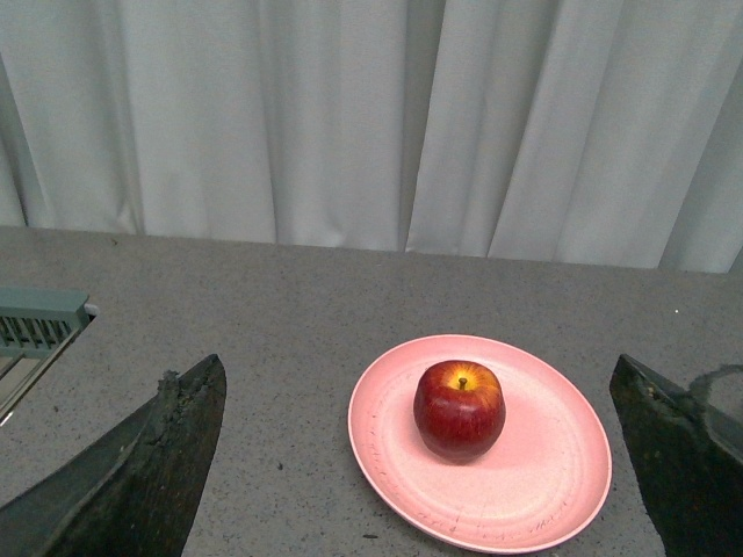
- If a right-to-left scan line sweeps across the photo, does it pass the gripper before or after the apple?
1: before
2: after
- 2
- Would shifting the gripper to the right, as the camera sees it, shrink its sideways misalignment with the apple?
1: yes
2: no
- 1
